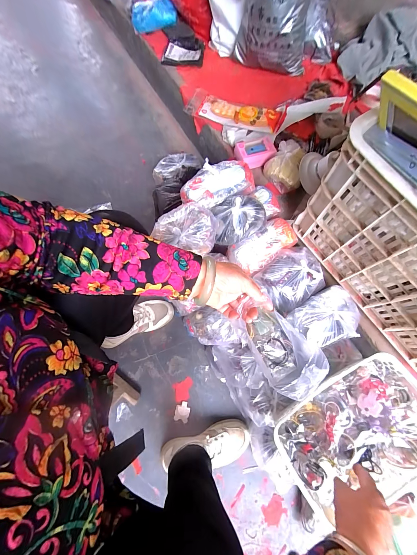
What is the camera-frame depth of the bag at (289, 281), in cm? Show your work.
Edges: (268, 296), (317, 259)
Actual size parallel to the image plane: about 15.2 cm
Size in pixels = sqrt((317 - 268)^2 + (296 - 259)^2) = 61 px
Focal length: about 230 px
Depth = focal length * actual size / size in pixels = 230 * 15.2 / 61 = 57.3 cm
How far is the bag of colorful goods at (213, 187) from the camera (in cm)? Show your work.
Edges: (180, 197), (250, 170)
Actual size parallel to the image plane: about 19.2 cm
Size in pixels = sqrt((250 - 180)^2 + (197 - 170)^2) = 75 px
Depth = focal length * actual size / size in pixels = 230 * 19.2 / 75 = 58.9 cm
